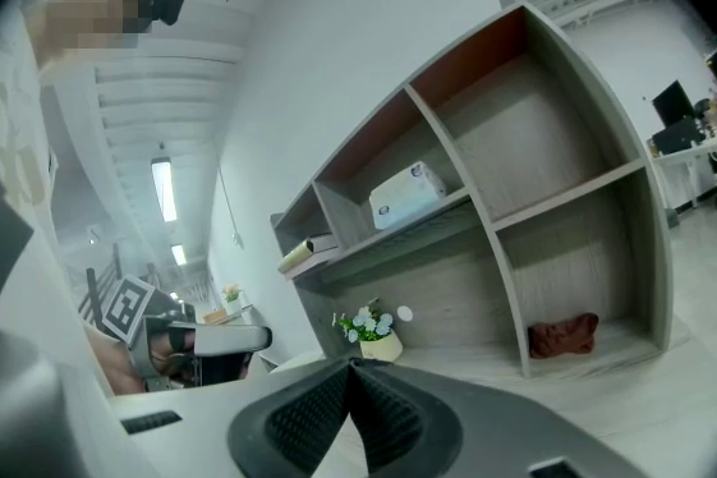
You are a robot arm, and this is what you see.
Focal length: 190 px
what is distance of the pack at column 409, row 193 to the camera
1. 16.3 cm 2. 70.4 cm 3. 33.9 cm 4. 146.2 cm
3
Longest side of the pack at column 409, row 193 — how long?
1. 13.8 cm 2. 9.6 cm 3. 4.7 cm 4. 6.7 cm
1
